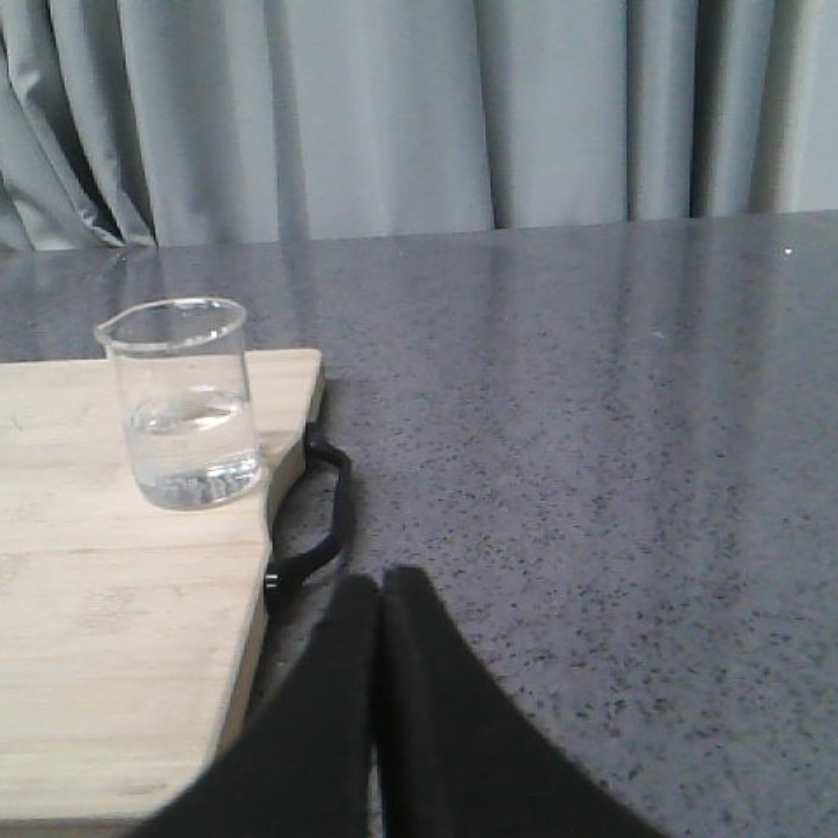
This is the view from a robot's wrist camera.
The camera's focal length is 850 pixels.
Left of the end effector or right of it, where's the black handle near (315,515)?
left
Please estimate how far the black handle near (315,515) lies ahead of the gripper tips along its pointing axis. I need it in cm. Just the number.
18.3
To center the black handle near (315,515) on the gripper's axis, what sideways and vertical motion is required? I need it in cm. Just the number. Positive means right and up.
-2.5, -8.0
